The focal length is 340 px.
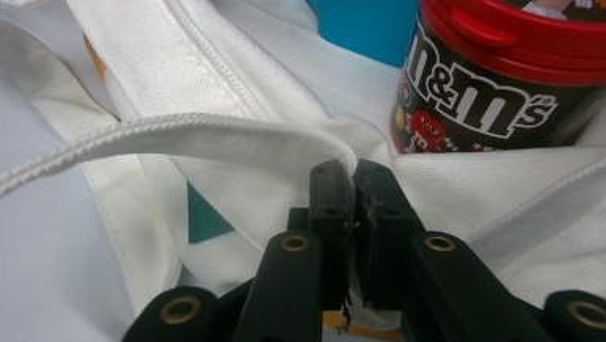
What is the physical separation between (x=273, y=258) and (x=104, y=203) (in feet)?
0.32

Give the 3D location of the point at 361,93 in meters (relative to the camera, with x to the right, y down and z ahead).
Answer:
(0.029, -0.038, 0.166)

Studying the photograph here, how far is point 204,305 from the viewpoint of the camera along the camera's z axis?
59mm

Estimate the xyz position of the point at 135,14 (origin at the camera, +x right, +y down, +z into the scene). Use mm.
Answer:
(-46, -43, 95)

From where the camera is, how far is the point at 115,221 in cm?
13.0

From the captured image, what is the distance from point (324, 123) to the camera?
103mm

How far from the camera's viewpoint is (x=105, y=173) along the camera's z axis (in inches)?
5.21

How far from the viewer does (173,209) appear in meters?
0.11

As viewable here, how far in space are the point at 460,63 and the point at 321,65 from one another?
0.318 ft

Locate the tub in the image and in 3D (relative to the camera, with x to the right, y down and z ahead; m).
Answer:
(515, 74), at (0.053, -0.024, 0.083)

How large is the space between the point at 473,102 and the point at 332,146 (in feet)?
0.14

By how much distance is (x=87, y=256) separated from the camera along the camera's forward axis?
0.417 feet

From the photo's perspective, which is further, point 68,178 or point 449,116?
point 68,178

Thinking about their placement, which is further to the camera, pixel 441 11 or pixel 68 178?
pixel 68 178

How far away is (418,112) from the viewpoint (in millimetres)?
115

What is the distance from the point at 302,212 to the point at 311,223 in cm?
1.3

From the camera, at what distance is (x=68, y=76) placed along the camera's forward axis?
0.17m

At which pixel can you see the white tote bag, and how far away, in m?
(217, 135), 0.085 m

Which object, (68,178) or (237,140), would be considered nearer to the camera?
(237,140)
